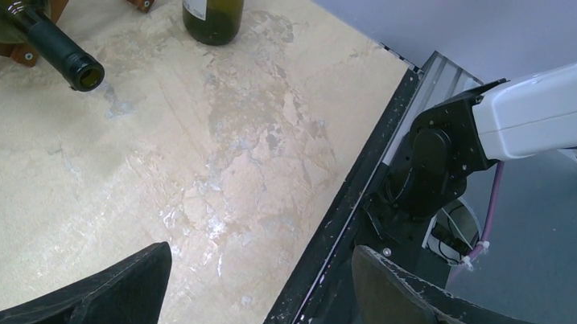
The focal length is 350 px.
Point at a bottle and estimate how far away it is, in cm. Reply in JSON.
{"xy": [212, 16], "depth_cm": 40.7}
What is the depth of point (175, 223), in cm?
33.3
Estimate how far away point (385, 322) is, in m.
0.102
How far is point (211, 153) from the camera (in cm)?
37.7
